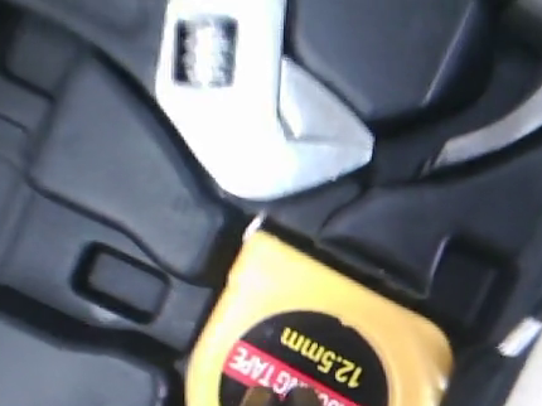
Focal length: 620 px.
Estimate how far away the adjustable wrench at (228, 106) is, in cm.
14.2
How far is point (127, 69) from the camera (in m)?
0.146
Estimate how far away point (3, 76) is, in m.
0.164
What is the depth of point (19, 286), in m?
0.166
